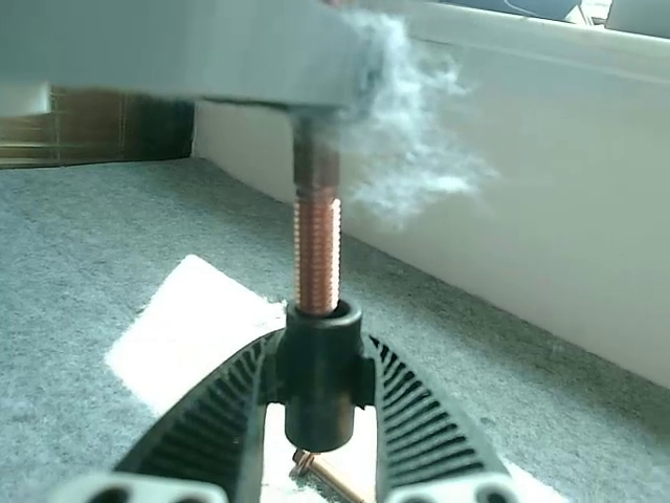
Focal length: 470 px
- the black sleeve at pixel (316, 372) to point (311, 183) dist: 44 millimetres
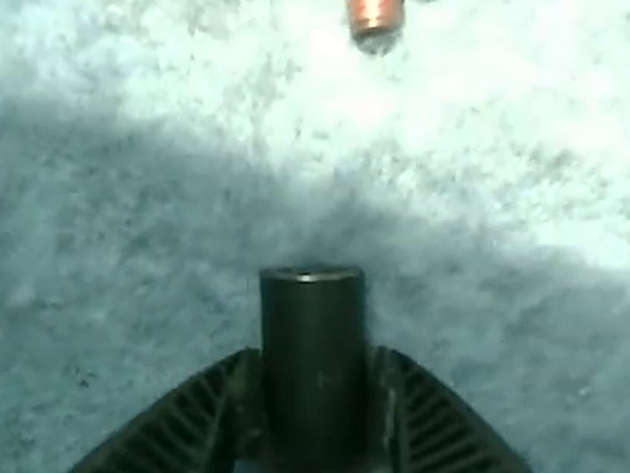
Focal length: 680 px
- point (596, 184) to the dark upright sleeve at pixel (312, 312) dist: 53 millimetres
